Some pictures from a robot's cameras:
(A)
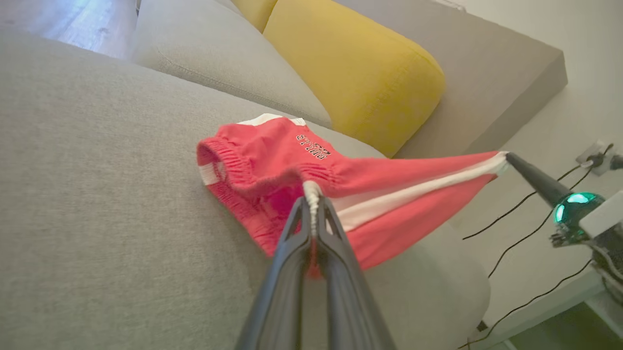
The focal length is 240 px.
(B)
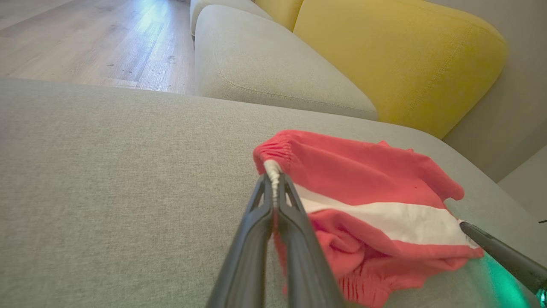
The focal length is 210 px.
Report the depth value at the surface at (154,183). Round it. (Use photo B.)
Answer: 7 inches
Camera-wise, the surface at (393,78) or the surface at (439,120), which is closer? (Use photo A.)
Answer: the surface at (393,78)
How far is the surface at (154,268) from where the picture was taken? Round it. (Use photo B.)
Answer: 5 inches
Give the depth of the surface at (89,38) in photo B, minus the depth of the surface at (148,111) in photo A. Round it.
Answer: 37 inches
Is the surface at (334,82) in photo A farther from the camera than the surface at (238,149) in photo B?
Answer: yes
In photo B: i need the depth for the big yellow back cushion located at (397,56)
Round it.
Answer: 28 inches
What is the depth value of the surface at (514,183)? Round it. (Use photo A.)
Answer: 36 inches
